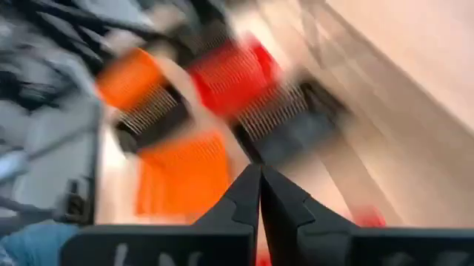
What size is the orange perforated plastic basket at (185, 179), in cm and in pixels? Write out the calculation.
True size ≈ 13.6 cm
Edge pixels: (181, 215), (187, 140)
Apparent size = √((187 - 181)² + (215 - 140)²) = 75 px
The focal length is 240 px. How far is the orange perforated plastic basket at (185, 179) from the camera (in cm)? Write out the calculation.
Distance = focal length · true size / apparent size = 240 · 13.6 / 75 = 43.5 cm
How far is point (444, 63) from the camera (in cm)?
35.9
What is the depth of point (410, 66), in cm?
37.7
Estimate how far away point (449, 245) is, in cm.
3.5
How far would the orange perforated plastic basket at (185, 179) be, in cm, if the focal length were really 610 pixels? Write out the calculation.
Distance = focal length · true size / apparent size = 610 · 13.6 / 75 = 110.6 cm
